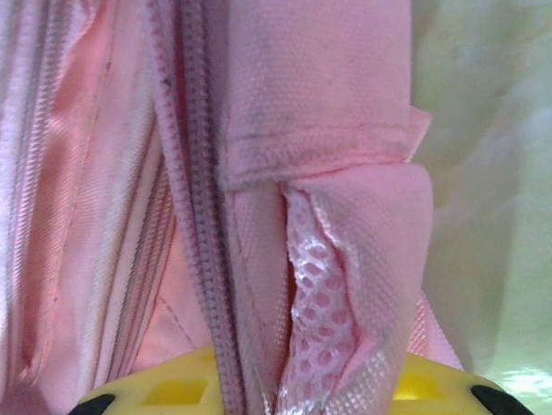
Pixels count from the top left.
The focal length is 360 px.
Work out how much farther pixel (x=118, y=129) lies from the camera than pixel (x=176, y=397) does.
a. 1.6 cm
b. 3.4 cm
b. 3.4 cm
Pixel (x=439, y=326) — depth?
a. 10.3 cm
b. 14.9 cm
a. 10.3 cm
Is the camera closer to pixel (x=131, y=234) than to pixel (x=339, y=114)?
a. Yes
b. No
b. No
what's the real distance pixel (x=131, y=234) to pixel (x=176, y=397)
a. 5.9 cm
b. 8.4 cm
a. 5.9 cm
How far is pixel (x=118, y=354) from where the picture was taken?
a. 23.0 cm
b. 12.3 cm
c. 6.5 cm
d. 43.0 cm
b. 12.3 cm
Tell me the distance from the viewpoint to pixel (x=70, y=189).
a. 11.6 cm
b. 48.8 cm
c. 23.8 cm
a. 11.6 cm
